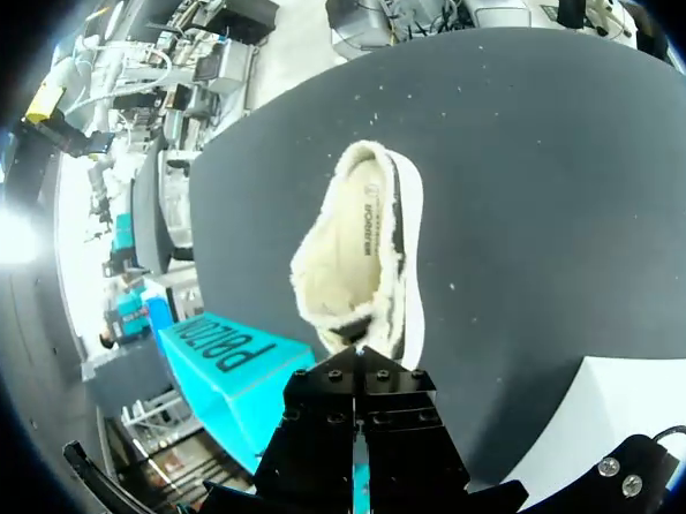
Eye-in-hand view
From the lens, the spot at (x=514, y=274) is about 183 millimeters away.
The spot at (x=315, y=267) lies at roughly 202 millimeters from the camera.
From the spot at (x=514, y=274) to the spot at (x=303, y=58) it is 1664 millimeters.
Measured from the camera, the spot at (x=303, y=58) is 1155 millimeters away.
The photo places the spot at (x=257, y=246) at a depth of 385 millimeters.
